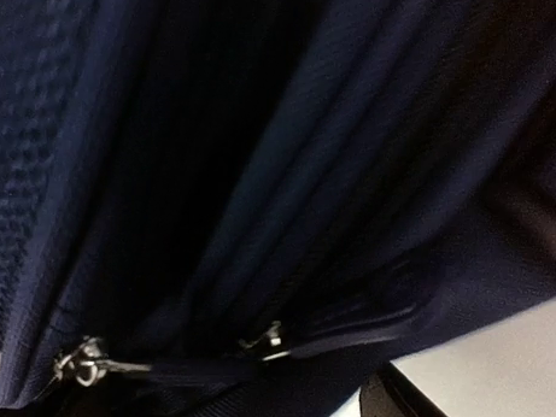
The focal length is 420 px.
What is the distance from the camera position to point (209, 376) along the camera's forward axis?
0.302 ft

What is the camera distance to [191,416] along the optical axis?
0.100m

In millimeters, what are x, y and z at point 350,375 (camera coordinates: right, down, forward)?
(20, 44, 103)

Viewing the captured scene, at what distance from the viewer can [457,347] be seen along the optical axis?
0.368 feet

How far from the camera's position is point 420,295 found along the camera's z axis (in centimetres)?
9.4

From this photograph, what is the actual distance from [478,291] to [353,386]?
41 millimetres

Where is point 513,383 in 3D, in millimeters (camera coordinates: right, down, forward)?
(70, 52, 103)

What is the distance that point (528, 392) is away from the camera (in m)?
0.101

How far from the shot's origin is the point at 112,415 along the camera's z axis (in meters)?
0.084

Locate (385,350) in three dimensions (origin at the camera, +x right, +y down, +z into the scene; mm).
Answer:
(28, 36, 101)

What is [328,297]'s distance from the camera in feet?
0.324

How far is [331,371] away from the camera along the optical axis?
10.3 cm

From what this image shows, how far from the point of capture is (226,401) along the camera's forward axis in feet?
0.328
